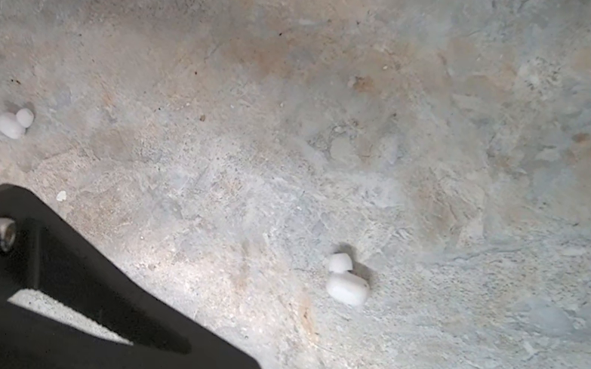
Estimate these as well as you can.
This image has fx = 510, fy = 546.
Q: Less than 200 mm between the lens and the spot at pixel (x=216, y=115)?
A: No.
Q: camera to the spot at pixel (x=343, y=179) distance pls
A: Approximately 291 mm.
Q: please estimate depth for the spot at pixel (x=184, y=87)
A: Approximately 303 mm.
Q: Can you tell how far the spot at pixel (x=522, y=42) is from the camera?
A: Approximately 270 mm.
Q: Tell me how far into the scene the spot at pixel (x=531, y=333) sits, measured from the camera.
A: Approximately 282 mm.
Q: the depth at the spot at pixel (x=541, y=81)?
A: Approximately 271 mm.
